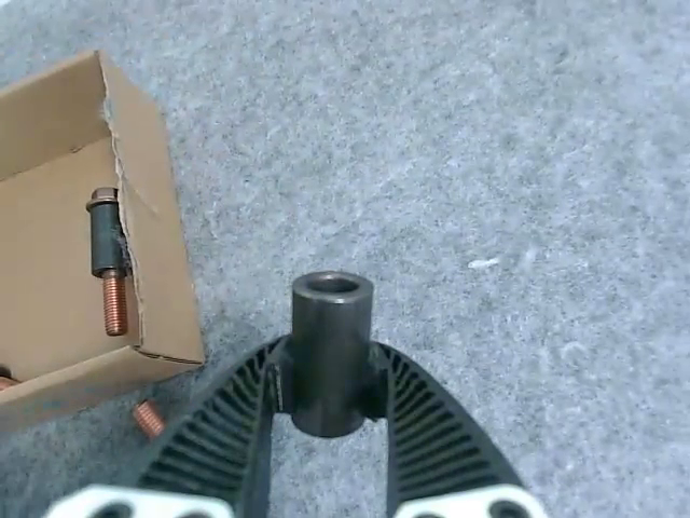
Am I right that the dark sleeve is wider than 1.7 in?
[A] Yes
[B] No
B
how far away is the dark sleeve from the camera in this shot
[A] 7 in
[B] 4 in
B
